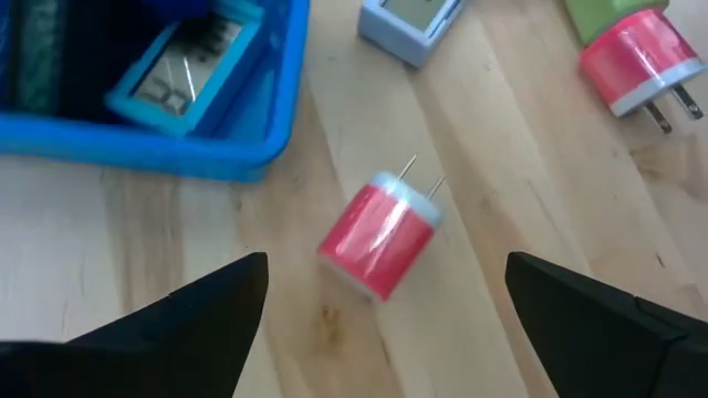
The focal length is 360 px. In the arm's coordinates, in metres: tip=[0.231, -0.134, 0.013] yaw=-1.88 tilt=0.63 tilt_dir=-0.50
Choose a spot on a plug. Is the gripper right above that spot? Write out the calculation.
Plug: at (381, 238)
Spot straight below the gripper: (390, 264)
Offset right in the image ≈ -0.003 m
Offset up in the image ≈ 0.009 m
Image right, in the arm's axes = (cos(yaw), sin(yaw)) = (cos(-1.88), sin(-1.88)) = (-0.304, -0.953)
Image up, in the arm's axes = (-sin(yaw), cos(yaw)) = (0.953, -0.304)
Move = offset right × image right + offset up × image up = -0.003 × (-0.304, -0.953) + 0.009 × (0.953, -0.304) = (0.009, 0.000) m
Target = tip + move = (0.231, -0.134) + (0.009, 0.000) = (0.240, -0.134) m
Length of the move = √(0.009² + 0.000²) = 0.009 m
Lined up (within 0.02 m)? 0.009 < 0.02, so yes
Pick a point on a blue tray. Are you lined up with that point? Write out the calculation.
Blue tray: at (166, 155)
Spot straight below the gripper: (390, 264)
Offset right in the image ≈ -0.059 m
Offset up in the image ≈ 0.023 m
Image right, in the arm's axes = (cos(yaw), sin(yaw)) = (cos(-1.88), sin(-1.88)) = (-0.304, -0.953)
Image up, in the arm's axes = (-sin(yaw), cos(yaw)) = (0.953, -0.304)
Move = offset right × image right + offset up × image up = -0.059 × (-0.304, -0.953) + 0.023 × (0.953, -0.304) = (0.040, 0.049) m
Target = tip + move = (0.231, -0.134) + (0.040, 0.049) = (0.271, -0.085) m
Length of the move = √(0.040² + 0.049²) = 0.063 m
Lined up (within 0.02 m)? 0.063 ≥ 0.02, so no
